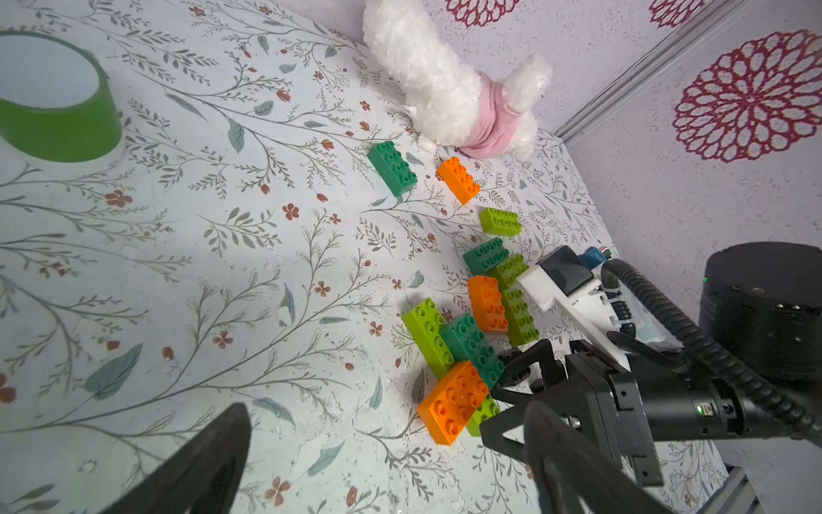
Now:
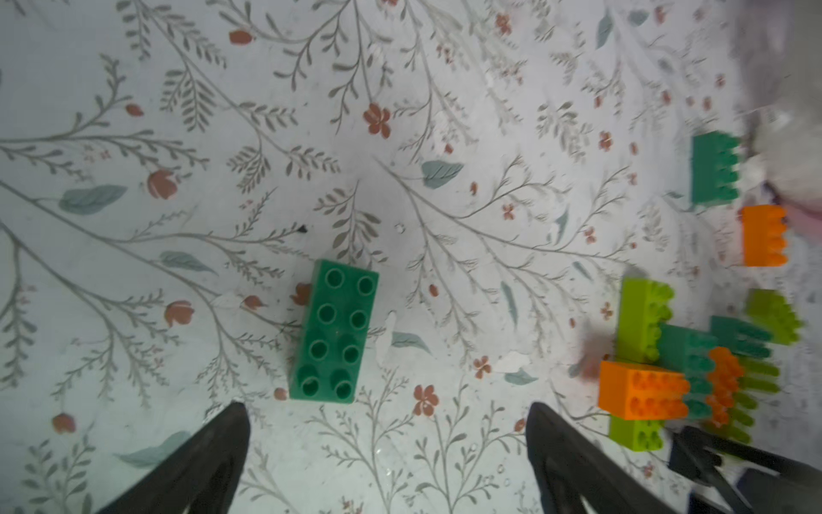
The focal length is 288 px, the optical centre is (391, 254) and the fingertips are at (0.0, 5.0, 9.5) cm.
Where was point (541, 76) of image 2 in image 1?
[190, 209]
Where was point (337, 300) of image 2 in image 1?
out of view
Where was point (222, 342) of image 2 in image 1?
out of view
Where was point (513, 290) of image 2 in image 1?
[270, 397]
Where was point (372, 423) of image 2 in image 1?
out of view
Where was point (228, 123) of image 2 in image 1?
out of view
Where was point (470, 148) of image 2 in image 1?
[141, 323]
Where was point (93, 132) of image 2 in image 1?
out of view
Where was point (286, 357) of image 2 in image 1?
out of view
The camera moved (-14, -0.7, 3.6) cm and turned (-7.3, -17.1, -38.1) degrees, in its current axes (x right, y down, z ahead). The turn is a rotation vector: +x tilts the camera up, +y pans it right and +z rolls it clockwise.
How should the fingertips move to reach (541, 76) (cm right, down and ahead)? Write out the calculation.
Match in image 1: (190, 209)
Lens distortion: small
Without the rotation = (190, 209) rotated by (7.3, 17.1, 38.1) degrees = (360, 99)
Parallax in x = 360 - 541 = -181 px
Pixels from centre = 360 - 391 = -31 px
Depth = (focal length * move right - pixels from centre * move ahead) / parallax = (288 * (-14) - (-31) * 3.6) / (-181) = (-4032 - (-111.6)) / (-181) = -3920.4 / (-181) = 21.7 cm
Right of the camera ≈ 11.4 cm
Down from the camera ≈ -12.6 cm
Offset = (right, down, depth) - fingertips = (11.4, -12.6, 21.7) - (0.0, 5.0, 9.5) = (11.4, -17.6, 12.2) cm
Would closing now pinch that exact spot? no
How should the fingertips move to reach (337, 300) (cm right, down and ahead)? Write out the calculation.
Match in image 1: out of view, so can't triangulate
Estimated depth ≈ 13.8 cm
Right of the camera = (x - centre x) * depth / focal length = (337 - 391) * 13.8 / 288 = -2.6 cm
Down from the camera = (y - centre y) * depth / focal length = (300 - 254) * 13.8 / 288 = 2.2 cm
Offset = (right, down, depth) - fingertips = (-2.6, 2.2, 13.8) - (0.0, 5.0, 9.5) = (-2.6, -2.8, 4.3) cm
Would closing now pinch that exact spot? no
